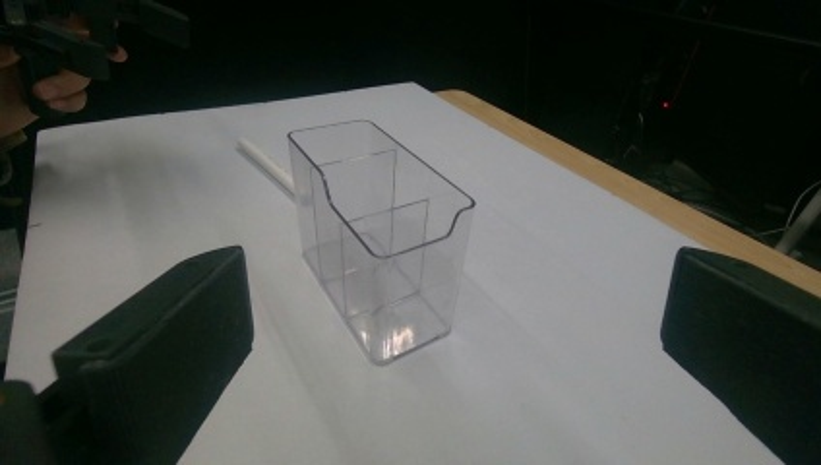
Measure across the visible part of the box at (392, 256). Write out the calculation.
Real span ≈ 15.7 cm
Opposite edges: (374, 125), (406, 353)
Span in the image = √((406 − 374)² + (353 − 125)²) = 230 px
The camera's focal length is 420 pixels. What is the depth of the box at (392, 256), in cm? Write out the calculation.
Distance = focal length × real span / span in the image = 420 × 15.7 / 230 = 28.7 cm
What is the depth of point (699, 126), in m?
1.685
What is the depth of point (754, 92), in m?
1.426
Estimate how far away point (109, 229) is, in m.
0.340
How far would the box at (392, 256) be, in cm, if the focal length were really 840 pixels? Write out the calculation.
Distance = focal length × real span / span in the image = 840 × 15.7 / 230 = 57.3 cm
